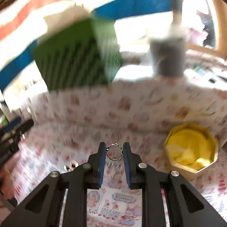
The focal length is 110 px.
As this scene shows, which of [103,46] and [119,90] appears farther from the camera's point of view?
[119,90]

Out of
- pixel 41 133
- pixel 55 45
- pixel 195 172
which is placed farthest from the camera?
pixel 41 133

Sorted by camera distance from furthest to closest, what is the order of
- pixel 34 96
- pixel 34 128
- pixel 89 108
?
pixel 34 128 → pixel 34 96 → pixel 89 108

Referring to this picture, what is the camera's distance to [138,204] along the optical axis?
0.439ft

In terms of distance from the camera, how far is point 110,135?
0.277 meters

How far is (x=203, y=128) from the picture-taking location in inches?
7.04

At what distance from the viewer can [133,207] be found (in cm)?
13.1

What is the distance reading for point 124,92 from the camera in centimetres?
20.7

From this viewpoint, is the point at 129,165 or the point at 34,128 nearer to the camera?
the point at 129,165

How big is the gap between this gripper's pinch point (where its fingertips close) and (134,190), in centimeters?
11.2

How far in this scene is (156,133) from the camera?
0.828ft

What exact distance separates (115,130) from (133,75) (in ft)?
0.505

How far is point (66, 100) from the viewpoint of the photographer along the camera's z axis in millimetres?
269

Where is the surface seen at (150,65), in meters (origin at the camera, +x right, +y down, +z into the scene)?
(0.090, -0.118, 0.233)

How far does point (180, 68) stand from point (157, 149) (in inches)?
7.01

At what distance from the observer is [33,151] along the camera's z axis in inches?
10.77

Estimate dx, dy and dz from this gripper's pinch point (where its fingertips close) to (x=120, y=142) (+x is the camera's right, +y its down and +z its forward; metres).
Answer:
(0.015, 0.029, 0.126)

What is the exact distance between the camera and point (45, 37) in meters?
0.132

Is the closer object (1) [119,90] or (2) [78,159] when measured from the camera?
(1) [119,90]

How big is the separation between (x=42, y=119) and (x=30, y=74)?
212 millimetres

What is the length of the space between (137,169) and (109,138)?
0.202 m

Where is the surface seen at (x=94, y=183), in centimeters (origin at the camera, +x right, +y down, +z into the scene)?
(-1.3, 4.9, 6.2)

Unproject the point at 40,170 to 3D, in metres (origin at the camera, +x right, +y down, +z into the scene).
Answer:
(-0.201, 0.155, 0.212)

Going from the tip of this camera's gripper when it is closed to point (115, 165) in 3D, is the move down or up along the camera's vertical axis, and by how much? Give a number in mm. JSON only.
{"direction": "down", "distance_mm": 69}

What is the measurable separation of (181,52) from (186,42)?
0.025 m

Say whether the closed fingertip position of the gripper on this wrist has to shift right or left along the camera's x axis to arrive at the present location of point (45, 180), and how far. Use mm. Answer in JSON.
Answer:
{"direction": "left", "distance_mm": 50}

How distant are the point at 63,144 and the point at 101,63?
0.239 metres
